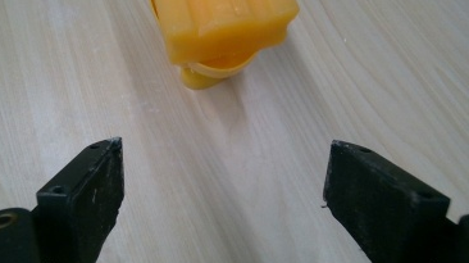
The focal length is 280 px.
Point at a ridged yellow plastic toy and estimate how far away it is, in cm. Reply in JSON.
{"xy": [224, 17], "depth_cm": 13.9}
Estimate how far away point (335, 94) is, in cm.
22.2
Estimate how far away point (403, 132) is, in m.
0.21
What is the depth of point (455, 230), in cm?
6.1
